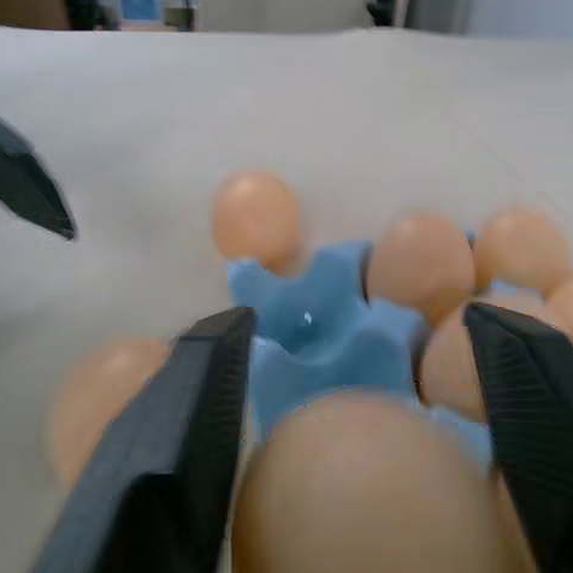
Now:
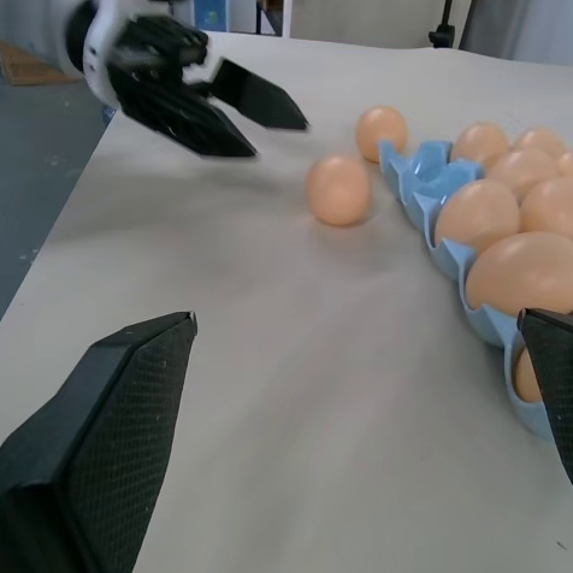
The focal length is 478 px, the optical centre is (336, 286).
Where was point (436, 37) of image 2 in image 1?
[375, 9]
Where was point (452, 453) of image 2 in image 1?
out of view
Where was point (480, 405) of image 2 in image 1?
out of view
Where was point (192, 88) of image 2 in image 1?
out of view
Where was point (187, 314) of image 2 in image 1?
on the gripper
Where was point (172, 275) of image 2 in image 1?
out of view
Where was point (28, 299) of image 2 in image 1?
out of view
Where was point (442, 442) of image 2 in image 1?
out of view
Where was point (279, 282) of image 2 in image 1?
out of view
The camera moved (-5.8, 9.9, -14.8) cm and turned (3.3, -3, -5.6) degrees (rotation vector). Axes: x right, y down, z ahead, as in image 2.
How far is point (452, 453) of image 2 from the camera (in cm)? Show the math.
Same point in image 1: out of view, so can't triangulate
Estimated depth: about 17.3 cm
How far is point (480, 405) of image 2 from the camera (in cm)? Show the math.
Same point in image 1: out of view, so can't triangulate
Estimated depth: about 19.4 cm
